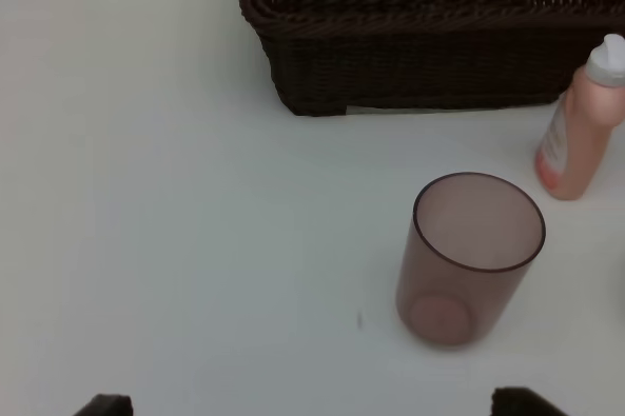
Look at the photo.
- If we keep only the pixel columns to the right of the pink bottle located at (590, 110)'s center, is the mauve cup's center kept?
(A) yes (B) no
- B
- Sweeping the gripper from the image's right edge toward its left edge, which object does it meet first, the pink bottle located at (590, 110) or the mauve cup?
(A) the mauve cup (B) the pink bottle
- B
